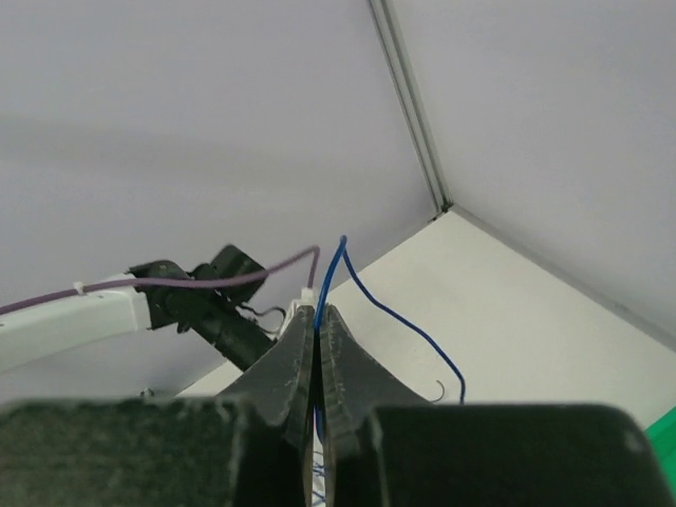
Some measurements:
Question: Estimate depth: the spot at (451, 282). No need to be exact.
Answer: 32 in

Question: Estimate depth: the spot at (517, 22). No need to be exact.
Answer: 21 in

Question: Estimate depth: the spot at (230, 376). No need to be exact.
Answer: 34 in

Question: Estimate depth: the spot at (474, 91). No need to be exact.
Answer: 27 in

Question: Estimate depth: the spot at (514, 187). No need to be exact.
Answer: 29 in

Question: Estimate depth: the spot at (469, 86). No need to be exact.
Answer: 27 in

